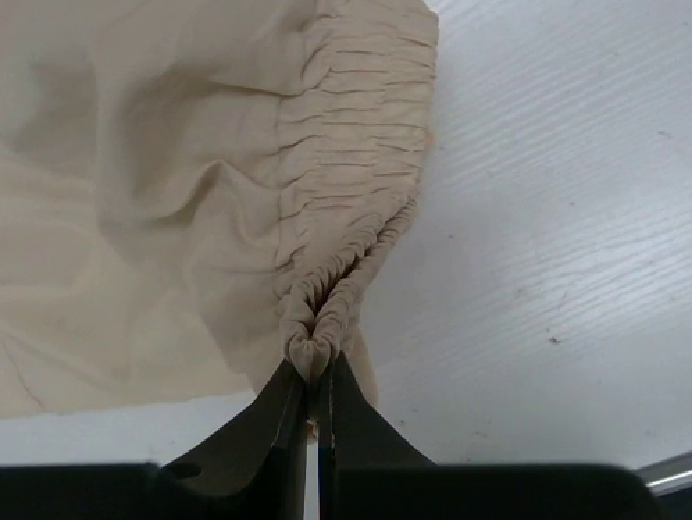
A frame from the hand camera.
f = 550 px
The image puts the spot at pixel [425, 47] at a depth of 0.237 meters.
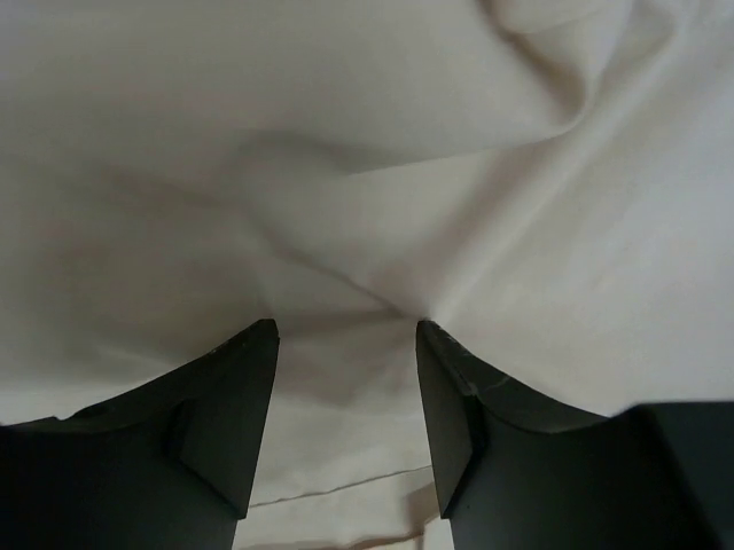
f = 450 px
The image puts the spot at pixel [138, 186] at a depth of 0.117 meters.
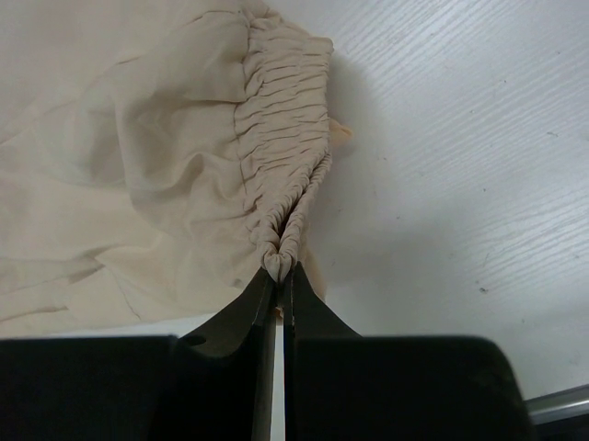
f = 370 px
The image puts the spot at pixel [263, 319] at a depth of 0.090 meters.
